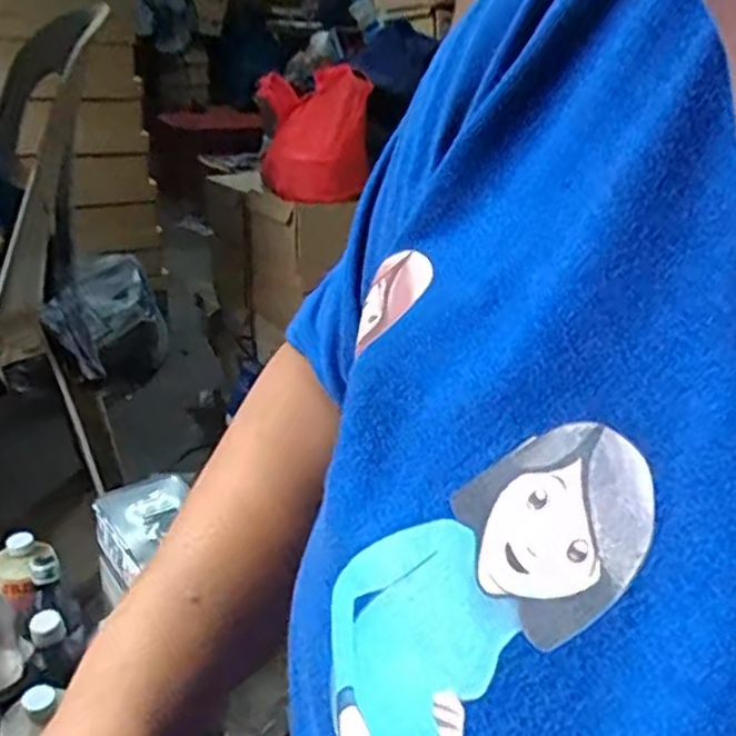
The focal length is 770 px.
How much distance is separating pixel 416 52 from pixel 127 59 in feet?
3.00

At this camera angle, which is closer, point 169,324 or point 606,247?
point 606,247

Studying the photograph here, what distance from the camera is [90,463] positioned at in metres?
1.10

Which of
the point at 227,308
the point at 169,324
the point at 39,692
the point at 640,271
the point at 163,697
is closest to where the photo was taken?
the point at 640,271

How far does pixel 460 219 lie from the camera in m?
0.22

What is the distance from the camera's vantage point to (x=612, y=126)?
18.8 cm

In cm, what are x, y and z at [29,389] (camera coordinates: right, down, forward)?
(-67.2, 4.3, 152.7)

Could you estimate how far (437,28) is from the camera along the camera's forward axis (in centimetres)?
124.9

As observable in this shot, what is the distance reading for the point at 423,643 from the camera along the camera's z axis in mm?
164

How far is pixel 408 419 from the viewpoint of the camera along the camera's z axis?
0.647 feet

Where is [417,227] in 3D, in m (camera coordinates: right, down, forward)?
(0.015, -0.043, 0.233)

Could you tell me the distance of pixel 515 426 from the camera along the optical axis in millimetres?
180

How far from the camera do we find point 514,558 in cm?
16.5

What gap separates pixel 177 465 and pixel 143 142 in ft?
2.95

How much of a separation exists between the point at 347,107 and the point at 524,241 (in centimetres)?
96.1

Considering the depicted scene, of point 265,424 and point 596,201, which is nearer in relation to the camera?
point 596,201

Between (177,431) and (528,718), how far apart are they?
140.4 centimetres

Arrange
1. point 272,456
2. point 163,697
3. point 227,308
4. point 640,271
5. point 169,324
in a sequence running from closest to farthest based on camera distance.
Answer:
point 640,271 < point 163,697 < point 272,456 < point 227,308 < point 169,324

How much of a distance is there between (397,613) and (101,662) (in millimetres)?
165

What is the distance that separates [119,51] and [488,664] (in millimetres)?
1906

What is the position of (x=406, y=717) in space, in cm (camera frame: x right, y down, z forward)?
(0.8, 7.2, 15.9)

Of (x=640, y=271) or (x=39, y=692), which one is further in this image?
(x=39, y=692)

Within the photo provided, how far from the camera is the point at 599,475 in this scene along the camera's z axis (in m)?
0.16
